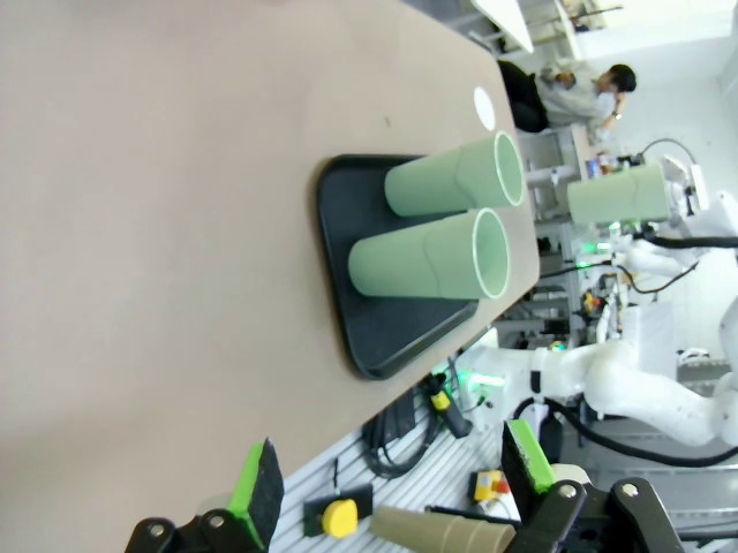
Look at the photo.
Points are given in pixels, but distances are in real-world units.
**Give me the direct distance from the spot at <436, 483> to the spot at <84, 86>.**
0.934 m

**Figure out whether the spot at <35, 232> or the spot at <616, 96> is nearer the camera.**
the spot at <35, 232>

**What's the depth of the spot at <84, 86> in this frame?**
0.245 m

